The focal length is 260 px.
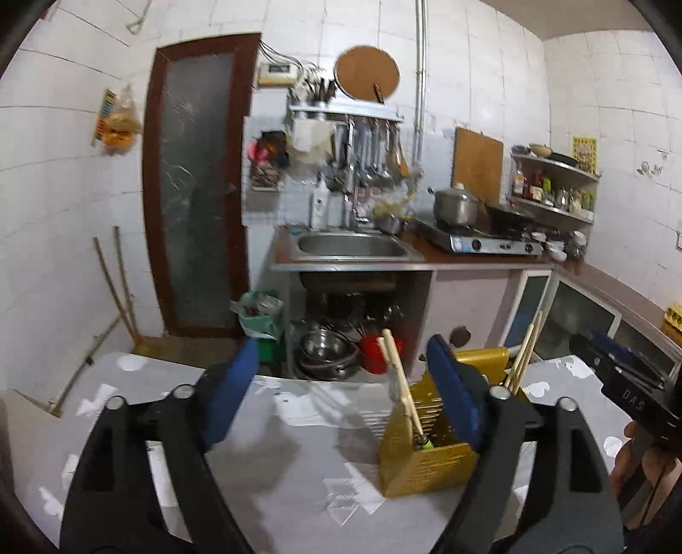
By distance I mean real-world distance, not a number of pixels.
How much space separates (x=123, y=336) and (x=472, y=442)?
1.81 meters

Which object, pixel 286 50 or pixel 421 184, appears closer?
pixel 286 50

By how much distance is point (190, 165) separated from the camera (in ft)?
3.87

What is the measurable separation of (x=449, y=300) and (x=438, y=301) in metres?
0.07

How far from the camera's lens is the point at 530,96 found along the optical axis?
1.33 meters

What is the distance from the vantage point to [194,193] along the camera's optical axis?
4.073 feet

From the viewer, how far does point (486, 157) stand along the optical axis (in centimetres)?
142.9

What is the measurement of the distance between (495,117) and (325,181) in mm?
1308

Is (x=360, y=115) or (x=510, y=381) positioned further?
(x=360, y=115)

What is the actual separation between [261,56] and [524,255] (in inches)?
70.83

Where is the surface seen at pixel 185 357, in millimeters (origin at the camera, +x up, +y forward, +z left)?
(-518, 1336, 942)

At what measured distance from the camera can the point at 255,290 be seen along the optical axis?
149.7 centimetres

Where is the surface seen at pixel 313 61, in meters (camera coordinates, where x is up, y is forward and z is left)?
(1.124, 1.069, 0.145)

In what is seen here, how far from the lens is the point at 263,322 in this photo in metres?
1.15

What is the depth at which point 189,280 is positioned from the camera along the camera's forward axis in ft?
4.67

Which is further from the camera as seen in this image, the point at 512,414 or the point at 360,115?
the point at 360,115

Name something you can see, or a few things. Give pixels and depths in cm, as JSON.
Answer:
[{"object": "yellow utensil holder", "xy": [426, 467], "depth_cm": 18.5}, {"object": "grey patterned table", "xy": [299, 469], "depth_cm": 24.9}]

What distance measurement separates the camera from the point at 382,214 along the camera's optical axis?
1.41 meters
